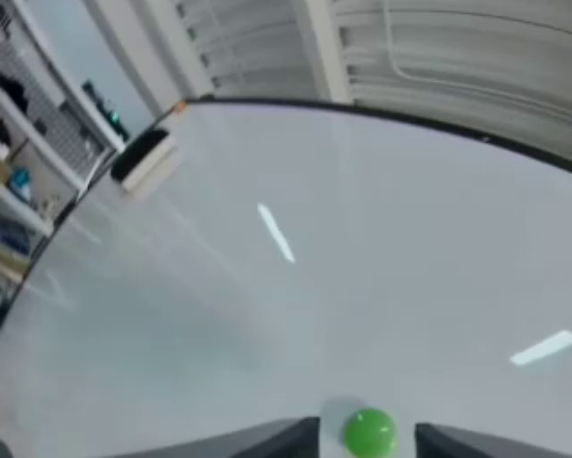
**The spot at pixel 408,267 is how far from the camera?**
The spot at pixel 408,267 sits about 0.186 meters away.

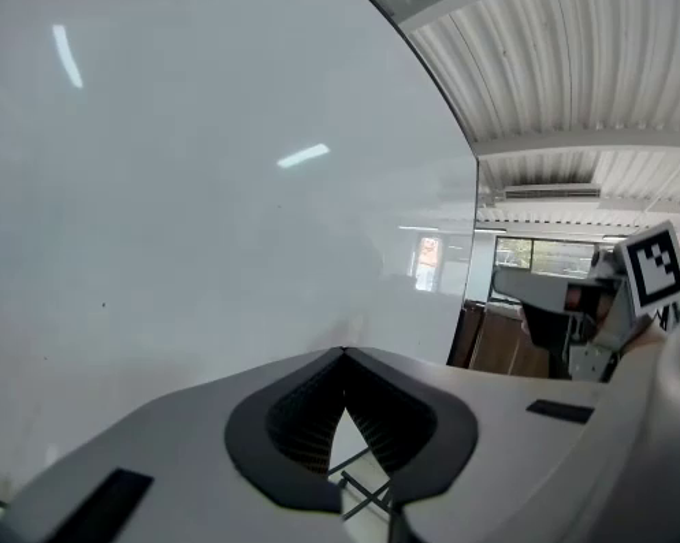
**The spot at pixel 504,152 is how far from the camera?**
The spot at pixel 504,152 sits about 1.762 meters away.

